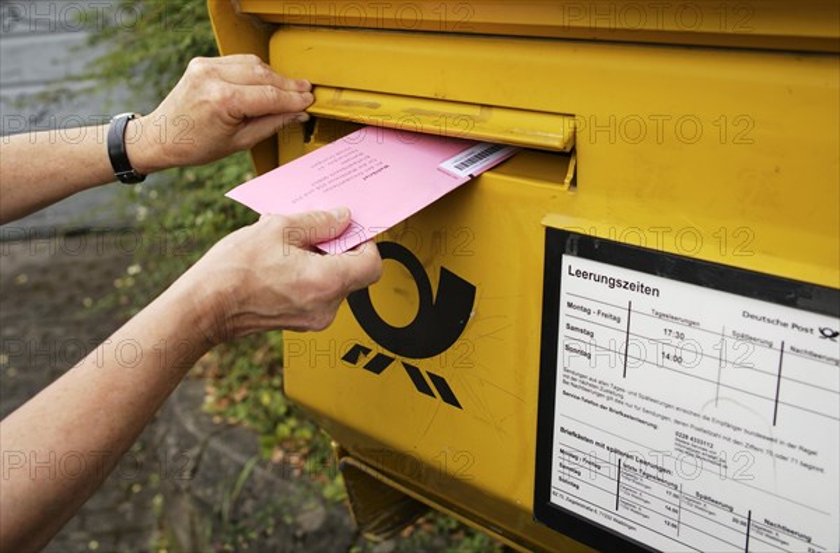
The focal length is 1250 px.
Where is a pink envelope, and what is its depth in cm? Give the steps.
Location: (370, 179)
Endpoints: (230, 196), (515, 151)
Size in the image = √((515 - 230)² + (196 - 151)²) = 289 px
Physical size ≈ 18.1 cm
Distance from the camera = focal length × physical size / size in the image = 1250 × 18.1 / 289 = 78.3 cm
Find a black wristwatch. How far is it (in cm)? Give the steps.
Location: (121, 150)
Endpoints: (116, 115), (126, 184)
Size in the image = √((126 - 116)² + (184 - 115)²) = 70 px
Physical size ≈ 5.3 cm
Distance from the camera = focal length × physical size / size in the image = 1250 × 5.3 / 70 = 94.6 cm
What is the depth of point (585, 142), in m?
0.705
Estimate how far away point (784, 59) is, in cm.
63.2
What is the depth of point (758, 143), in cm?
64.3
